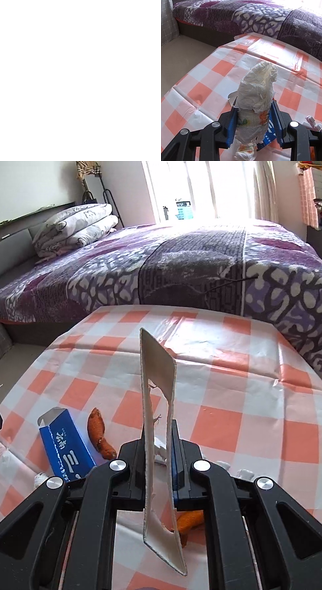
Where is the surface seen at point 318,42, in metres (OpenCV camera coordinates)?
(0.344, -0.173, 0.379)

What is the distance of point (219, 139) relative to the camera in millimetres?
67

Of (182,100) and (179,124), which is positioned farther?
(182,100)

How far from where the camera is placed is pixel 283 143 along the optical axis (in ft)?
0.197

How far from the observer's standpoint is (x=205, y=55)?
80.2 centimetres

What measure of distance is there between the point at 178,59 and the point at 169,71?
0.135 metres

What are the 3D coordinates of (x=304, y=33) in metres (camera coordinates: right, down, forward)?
(0.283, -0.216, 0.398)

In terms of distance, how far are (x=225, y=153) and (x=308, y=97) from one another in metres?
0.264

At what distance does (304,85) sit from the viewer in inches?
11.51

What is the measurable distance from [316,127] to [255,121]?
189 mm

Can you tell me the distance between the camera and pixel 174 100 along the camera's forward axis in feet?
0.868

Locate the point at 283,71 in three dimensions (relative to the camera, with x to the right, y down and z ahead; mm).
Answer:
(129, -27, 321)

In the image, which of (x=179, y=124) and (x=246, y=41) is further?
(x=246, y=41)

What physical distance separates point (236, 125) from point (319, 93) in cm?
30.2

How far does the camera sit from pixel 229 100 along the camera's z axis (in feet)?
0.882

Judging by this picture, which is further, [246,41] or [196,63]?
[196,63]

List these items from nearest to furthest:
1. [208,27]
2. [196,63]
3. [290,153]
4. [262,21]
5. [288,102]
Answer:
[290,153] < [288,102] < [262,21] < [208,27] < [196,63]

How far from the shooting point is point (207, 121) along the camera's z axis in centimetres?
23.6

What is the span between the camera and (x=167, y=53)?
84.1 centimetres

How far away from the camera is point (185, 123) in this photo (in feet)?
0.750

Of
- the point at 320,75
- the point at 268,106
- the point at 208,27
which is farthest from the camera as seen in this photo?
the point at 208,27

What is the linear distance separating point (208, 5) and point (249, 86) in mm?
842

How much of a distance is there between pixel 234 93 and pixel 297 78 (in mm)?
197
